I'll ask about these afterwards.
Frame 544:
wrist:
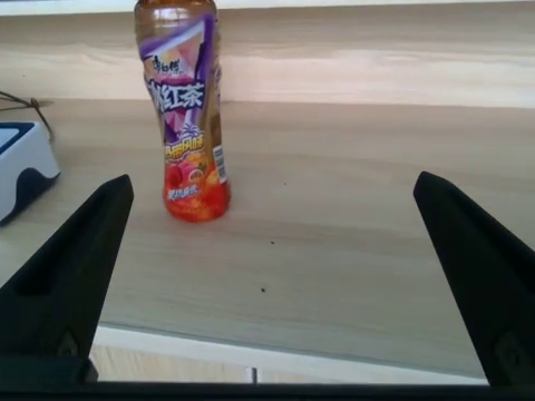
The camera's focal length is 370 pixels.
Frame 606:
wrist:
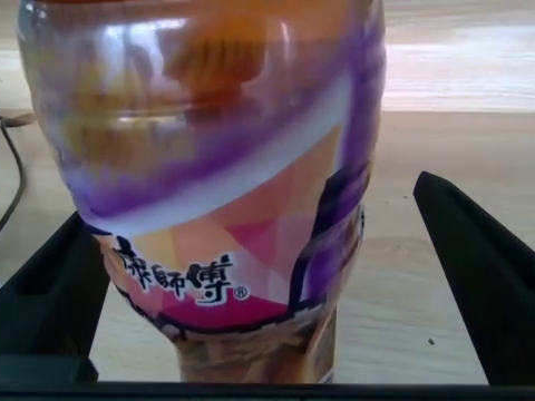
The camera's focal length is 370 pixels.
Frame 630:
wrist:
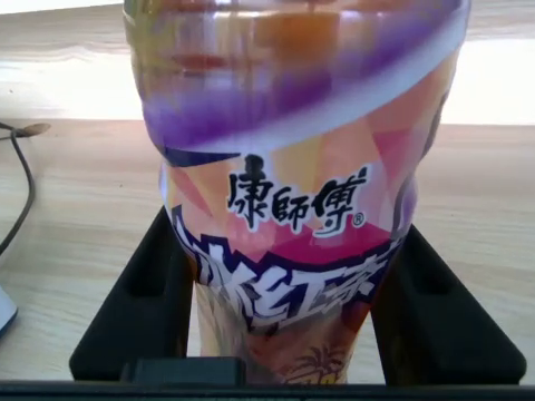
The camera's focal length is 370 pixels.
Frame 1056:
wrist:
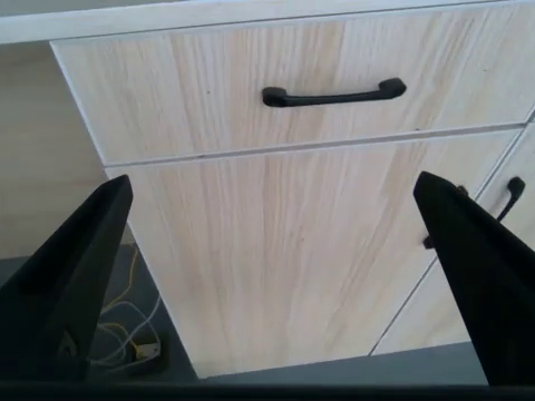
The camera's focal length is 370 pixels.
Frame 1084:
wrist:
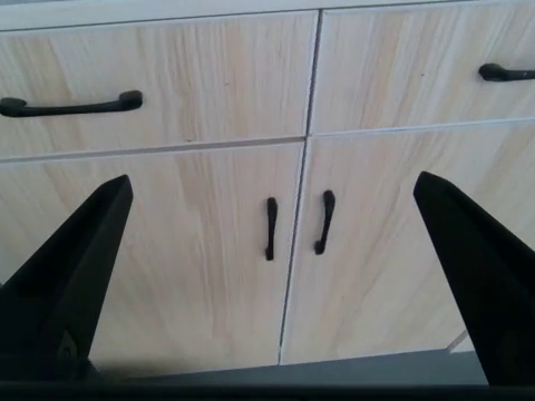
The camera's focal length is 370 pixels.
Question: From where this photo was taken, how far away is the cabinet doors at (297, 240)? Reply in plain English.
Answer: By my estimate, the cabinet doors at (297, 240) are 57.0 cm from the camera.

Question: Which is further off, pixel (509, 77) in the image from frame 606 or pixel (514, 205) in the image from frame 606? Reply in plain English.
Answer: Ranking pixel (509, 77) in the image from frame 606 and pixel (514, 205) in the image from frame 606 by depth, the farther comes out as pixel (509, 77) in the image from frame 606.

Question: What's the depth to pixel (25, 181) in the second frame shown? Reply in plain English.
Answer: The estimated depth of pixel (25, 181) in the second frame shown from the camera is 35.3 cm.

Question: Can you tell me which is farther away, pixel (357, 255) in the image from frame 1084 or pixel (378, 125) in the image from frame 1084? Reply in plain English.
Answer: Of pixel (357, 255) in the image from frame 1084 and pixel (378, 125) in the image from frame 1084, the one farther from the camera is pixel (357, 255) in the image from frame 1084.

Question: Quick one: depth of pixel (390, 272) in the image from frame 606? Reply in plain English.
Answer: Looking through the camera, pixel (390, 272) in the image from frame 606 is about 22.7 cm away.

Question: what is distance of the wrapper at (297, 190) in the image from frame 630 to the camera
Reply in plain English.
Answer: Looking through the camera, the wrapper at (297, 190) in the image from frame 630 is about 6.6 cm away.

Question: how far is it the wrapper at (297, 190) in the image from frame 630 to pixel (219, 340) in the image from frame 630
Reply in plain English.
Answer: From the wrapper at (297, 190) in the image from frame 630 to pixel (219, 340) in the image from frame 630 it is 5.5 cm.

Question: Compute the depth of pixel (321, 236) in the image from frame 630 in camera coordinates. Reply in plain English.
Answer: By my estimate, pixel (321, 236) in the image from frame 630 is 7.2 cm from the camera.

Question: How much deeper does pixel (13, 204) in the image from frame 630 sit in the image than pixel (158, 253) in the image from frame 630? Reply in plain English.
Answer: Pixel (13, 204) in the image from frame 630 is more remote from the camera than pixel (158, 253) in the image from frame 630 by 25.6 cm.

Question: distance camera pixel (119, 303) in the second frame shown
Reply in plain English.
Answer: The camera sees pixel (119, 303) in the second frame shown at a depth of 22.4 cm.

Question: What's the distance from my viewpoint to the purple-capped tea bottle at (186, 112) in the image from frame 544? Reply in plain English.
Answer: The distance from the camera to the purple-capped tea bottle at (186, 112) in the image from frame 544 comes out to 28.2 cm.

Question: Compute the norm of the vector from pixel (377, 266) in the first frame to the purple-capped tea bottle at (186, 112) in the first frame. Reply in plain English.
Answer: As the crow flies, pixel (377, 266) in the first frame to the purple-capped tea bottle at (186, 112) in the first frame is 18.8 cm.

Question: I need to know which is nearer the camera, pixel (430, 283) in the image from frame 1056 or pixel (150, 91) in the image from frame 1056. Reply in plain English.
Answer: In the comparison between pixel (430, 283) in the image from frame 1056 and pixel (150, 91) in the image from frame 1056, the closer to the camera is pixel (150, 91) in the image from frame 1056.

